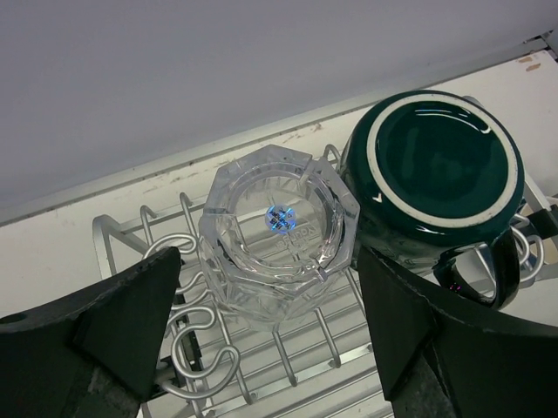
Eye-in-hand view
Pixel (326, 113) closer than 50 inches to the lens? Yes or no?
Yes.
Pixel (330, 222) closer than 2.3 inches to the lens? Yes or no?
No.
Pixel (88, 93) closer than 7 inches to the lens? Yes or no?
No.
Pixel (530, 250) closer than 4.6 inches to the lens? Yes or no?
No.
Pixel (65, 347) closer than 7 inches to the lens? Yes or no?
Yes.
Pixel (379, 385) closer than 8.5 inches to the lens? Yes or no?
No.
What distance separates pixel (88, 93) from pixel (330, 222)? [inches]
Around 14.1 inches.
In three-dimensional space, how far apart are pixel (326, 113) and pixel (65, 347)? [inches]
Around 20.9 inches.
